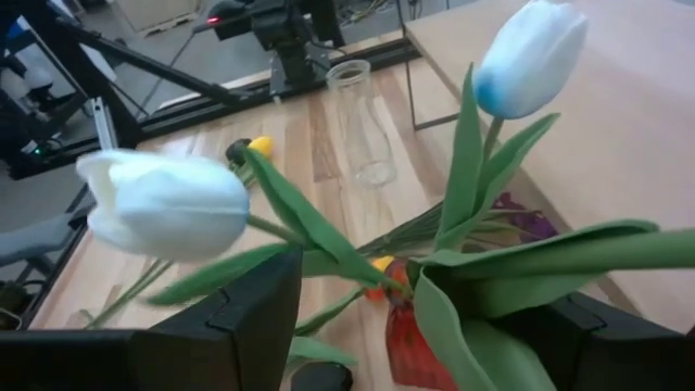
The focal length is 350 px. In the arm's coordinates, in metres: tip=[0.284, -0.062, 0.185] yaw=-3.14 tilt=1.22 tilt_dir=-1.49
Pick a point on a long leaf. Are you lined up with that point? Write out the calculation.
Long leaf: pixel (307, 327)
Where the gripper would land, going straight down: below the picture
Error right in the picture ≈ -0.089 m
Error up in the picture ≈ 0.087 m
Picture right, in the arm's axes = (cos(yaw), sin(yaw)) = (cos(-3.14), sin(-3.14)) = (-1.000, -0.002)
Picture up, in the arm's axes = (-sin(yaw), cos(yaw)) = (0.002, -1.000)
Move = error right × picture right + error up × picture up = -0.089 × (-1.000, -0.002) + 0.087 × (0.002, -1.000) = (0.089, -0.087) m
Goal = tip + move = (0.284, -0.062) + (0.089, -0.087) = (0.373, -0.149) m
Length of the move = √(0.089² + (-0.087)²) = 0.124 m
Lined up (within 0.02 m)? 0.124 ≥ 0.02, so no
